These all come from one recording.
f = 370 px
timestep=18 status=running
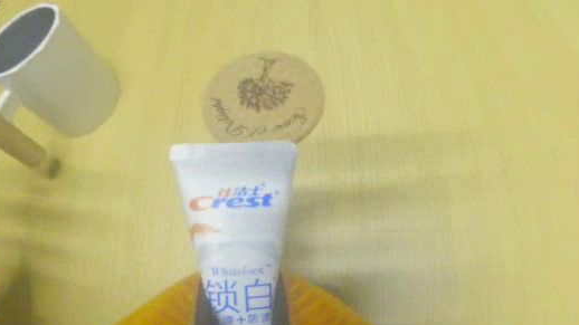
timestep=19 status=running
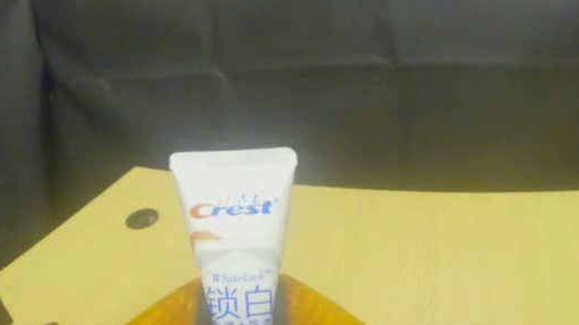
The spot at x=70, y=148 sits 84 cm from the camera.
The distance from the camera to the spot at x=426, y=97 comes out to 50 cm.
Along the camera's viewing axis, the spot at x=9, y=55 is 64 cm out.
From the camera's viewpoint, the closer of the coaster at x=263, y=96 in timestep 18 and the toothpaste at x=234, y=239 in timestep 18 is the toothpaste.
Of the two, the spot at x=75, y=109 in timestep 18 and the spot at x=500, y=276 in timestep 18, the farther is the spot at x=75, y=109 in timestep 18.
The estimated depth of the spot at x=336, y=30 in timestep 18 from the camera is 29 cm.
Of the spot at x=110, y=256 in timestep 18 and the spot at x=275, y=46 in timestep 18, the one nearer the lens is the spot at x=110, y=256 in timestep 18.
